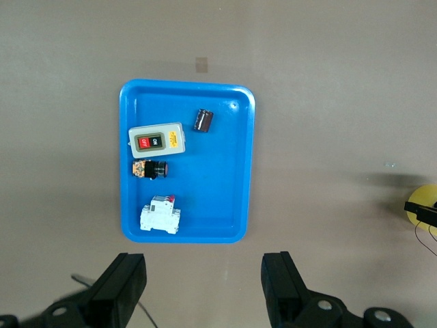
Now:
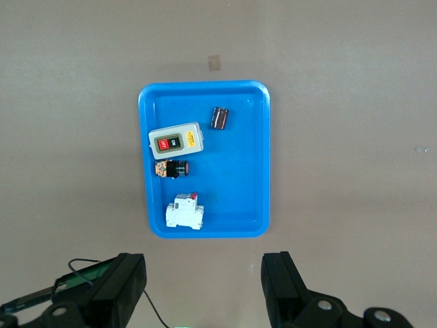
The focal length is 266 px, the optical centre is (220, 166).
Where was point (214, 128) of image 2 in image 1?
[197, 130]
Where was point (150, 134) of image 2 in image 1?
[130, 131]
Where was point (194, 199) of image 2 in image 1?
[172, 202]
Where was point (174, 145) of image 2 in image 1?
[155, 145]
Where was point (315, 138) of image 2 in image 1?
[294, 147]
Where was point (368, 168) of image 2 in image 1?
[341, 179]
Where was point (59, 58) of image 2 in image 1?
[33, 41]
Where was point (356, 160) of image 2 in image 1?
[331, 171]
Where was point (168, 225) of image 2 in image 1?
[142, 228]
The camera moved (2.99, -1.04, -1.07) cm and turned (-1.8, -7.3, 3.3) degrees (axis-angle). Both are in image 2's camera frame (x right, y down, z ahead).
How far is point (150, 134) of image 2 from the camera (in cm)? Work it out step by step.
Match in image 1: (130, 131)
Lens distortion: small
With the camera's turn undone = (130, 131) rotated by (1.8, 7.3, -3.3) degrees = (164, 128)
Disparity in x = 164 − 150 = 14 px
Pixels from centre = 164 − 220 = -56 px
Depth = (focal length × move right − pixels from centre × move ahead) ÷ disparity = (266 × 2.99 − (-56) × (-1.07)) ÷ 14 = (795.34 − 59.92) ÷ 14 = 735.42 ÷ 14 = 52.5 cm
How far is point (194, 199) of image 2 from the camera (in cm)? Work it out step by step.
Match in image 1: (172, 202)
Lens distortion: small
With the camera's turn undone = (172, 202) rotated by (1.8, 7.3, -3.3) degrees = (208, 195)
Disparity in x = 208 − 194 = 14 px
Pixels from centre = 208 − 220 = -12 px
Depth = (focal length × move right − pixels from centre × move ahead) ÷ disparity = (266 × 2.99 − (-12) × (-1.07)) ÷ 14 = (795.34 − 12.84) ÷ 14 = 782.5 ÷ 14 = 55.9 cm
